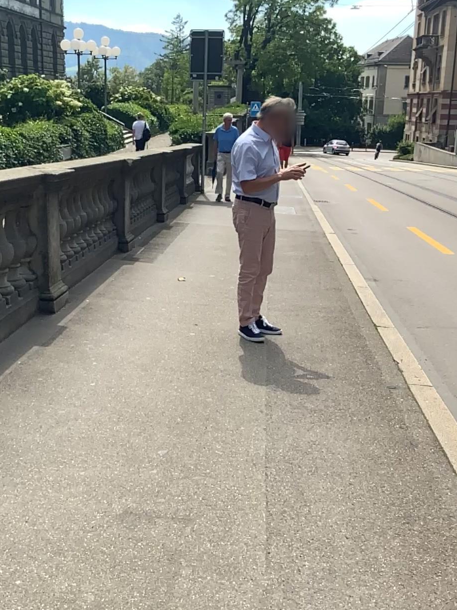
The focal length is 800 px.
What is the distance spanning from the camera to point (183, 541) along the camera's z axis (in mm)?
2830

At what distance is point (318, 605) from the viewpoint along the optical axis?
2526 millimetres

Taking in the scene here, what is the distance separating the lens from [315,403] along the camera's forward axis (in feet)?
14.2

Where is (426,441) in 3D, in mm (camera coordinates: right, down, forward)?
(954, 654, 3897)

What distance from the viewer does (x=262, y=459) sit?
358cm

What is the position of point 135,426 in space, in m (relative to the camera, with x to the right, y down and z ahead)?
(-0.45, 0.58, 3.84)

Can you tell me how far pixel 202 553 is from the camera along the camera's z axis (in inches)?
109

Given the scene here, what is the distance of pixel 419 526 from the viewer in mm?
3063

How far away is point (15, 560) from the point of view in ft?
8.54

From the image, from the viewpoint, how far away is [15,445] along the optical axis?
3.49 meters

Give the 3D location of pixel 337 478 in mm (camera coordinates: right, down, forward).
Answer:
(463, 740, 3437)

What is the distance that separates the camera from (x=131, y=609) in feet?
7.93
